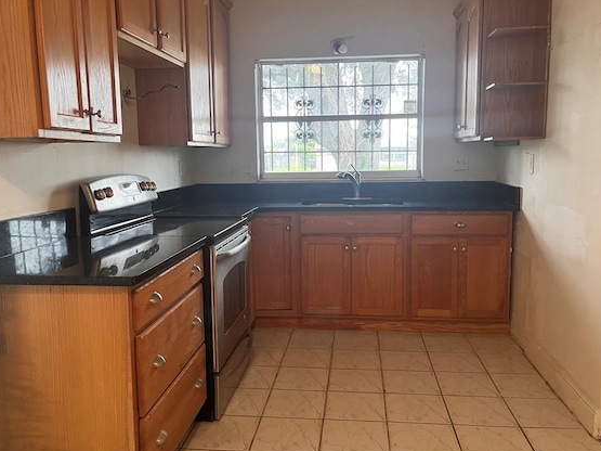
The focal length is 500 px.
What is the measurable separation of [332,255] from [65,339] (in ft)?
6.67

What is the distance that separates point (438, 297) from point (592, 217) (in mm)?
1304

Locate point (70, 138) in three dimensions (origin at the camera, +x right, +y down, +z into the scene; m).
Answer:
(-0.78, -0.30, 1.69)

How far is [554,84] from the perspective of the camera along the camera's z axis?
2586 millimetres

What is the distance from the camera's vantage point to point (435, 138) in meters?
3.67

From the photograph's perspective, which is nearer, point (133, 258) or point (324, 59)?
point (133, 258)

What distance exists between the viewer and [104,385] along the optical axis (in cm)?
154

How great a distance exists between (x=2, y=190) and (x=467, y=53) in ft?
9.18

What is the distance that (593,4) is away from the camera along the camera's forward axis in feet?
7.06

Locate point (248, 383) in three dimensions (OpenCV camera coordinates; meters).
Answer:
(-0.27, 0.83, 2.63)

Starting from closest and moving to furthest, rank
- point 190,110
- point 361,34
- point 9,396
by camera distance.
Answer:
point 9,396 < point 190,110 < point 361,34

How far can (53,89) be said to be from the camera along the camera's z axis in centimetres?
157

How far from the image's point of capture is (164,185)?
3260mm

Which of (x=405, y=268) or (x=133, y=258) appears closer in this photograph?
(x=133, y=258)

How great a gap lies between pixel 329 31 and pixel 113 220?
86.0 inches

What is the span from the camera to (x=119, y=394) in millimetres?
1539

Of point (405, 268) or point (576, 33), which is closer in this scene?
point (576, 33)

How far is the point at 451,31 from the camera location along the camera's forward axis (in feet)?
11.7

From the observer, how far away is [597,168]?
211cm

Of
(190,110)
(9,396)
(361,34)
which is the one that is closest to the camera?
(9,396)

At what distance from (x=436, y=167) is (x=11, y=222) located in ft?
9.27

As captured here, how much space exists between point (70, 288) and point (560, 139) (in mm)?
2323

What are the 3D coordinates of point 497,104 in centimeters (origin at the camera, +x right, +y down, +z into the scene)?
(115, -71, 289)
